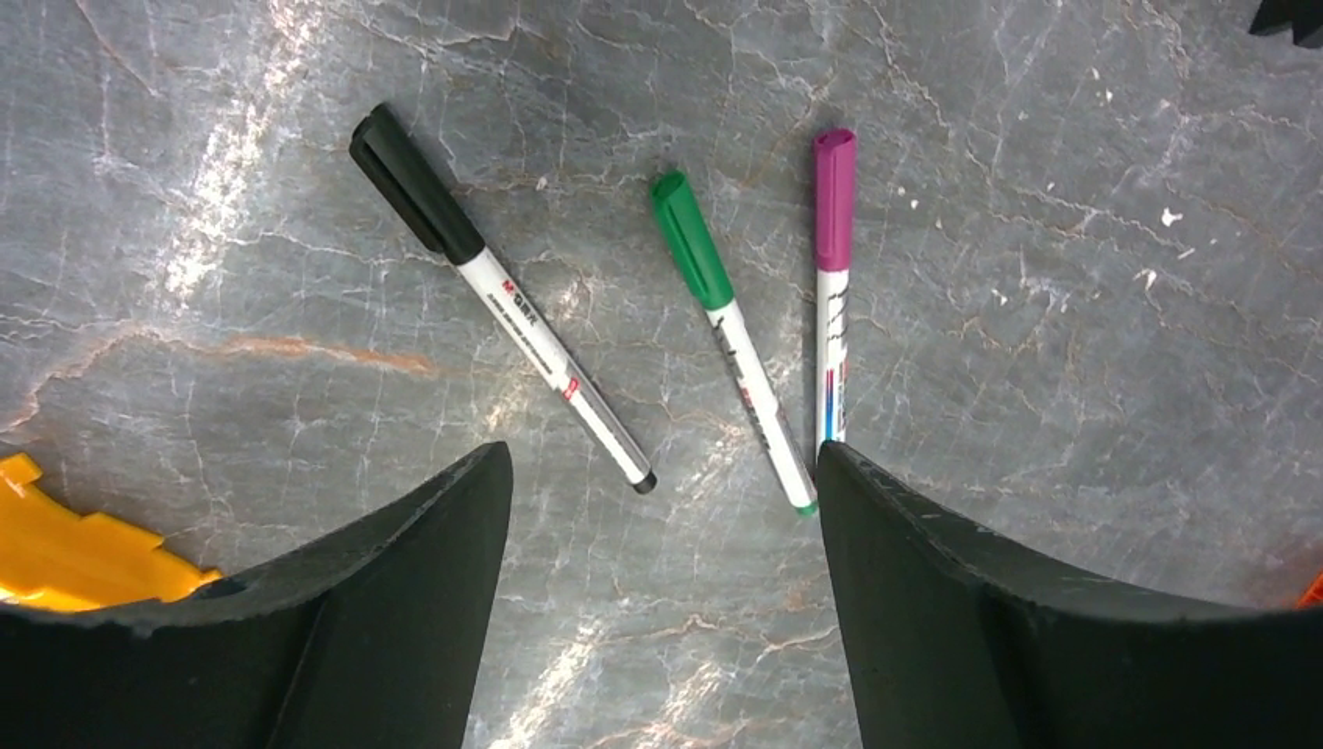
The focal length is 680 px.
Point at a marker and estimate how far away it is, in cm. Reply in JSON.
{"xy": [387, 156], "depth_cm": 16.1}
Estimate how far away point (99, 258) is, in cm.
16.2
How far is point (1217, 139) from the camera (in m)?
0.25
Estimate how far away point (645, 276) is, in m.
0.21
